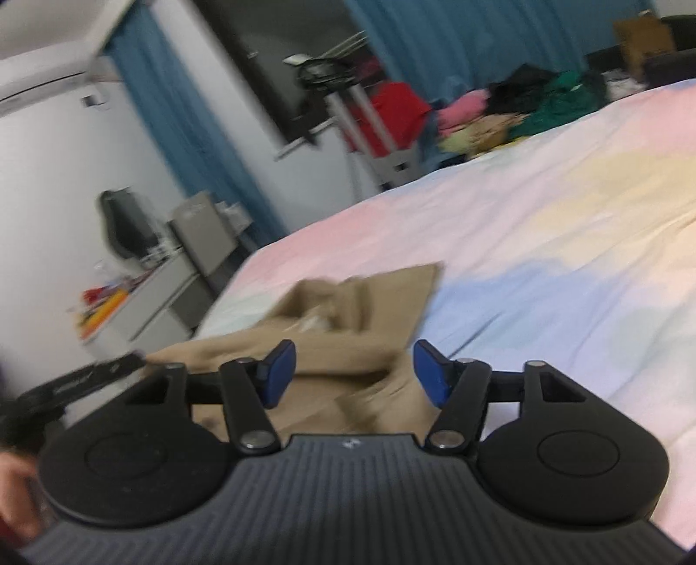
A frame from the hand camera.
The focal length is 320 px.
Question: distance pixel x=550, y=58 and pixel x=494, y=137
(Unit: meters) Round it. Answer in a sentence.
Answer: From pixel x=550, y=58 to pixel x=494, y=137 it is 0.68 meters.

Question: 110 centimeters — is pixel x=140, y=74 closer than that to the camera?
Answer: no

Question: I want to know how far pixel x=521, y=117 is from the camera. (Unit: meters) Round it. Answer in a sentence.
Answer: The camera sees pixel x=521, y=117 at a depth of 0.96 meters.

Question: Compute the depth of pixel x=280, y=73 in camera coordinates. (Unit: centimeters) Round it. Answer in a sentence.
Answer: Seen from the camera, pixel x=280, y=73 lies at a depth of 161 centimeters.

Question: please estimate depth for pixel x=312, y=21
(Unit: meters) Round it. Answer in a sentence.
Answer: Looking through the camera, pixel x=312, y=21 is about 1.38 meters away.

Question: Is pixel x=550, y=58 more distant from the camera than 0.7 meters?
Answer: yes

